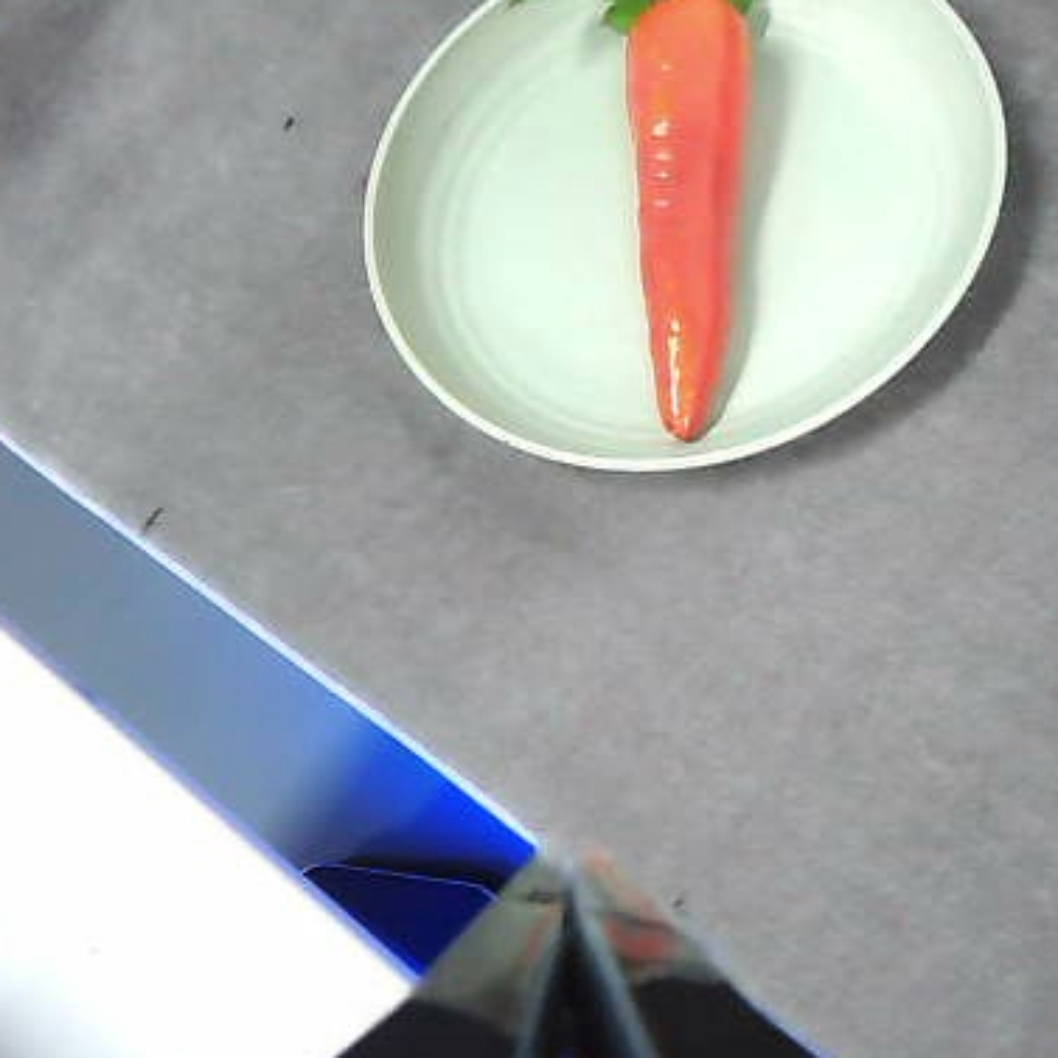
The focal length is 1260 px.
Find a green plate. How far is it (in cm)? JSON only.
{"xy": [891, 192], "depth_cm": 39.8}
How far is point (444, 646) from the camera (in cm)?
38.8
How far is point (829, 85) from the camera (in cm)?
41.5
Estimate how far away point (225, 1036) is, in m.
0.37
